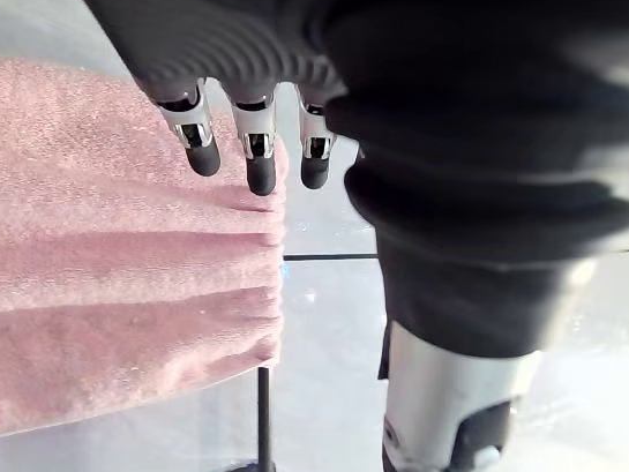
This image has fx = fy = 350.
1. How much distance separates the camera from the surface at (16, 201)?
~21.5 cm
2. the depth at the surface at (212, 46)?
~7.3 cm
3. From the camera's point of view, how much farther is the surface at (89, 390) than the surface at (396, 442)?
~11.9 cm
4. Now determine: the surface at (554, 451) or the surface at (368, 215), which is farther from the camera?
the surface at (554, 451)
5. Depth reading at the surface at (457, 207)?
~5.4 cm
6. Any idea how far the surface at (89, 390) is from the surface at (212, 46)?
~23.4 cm
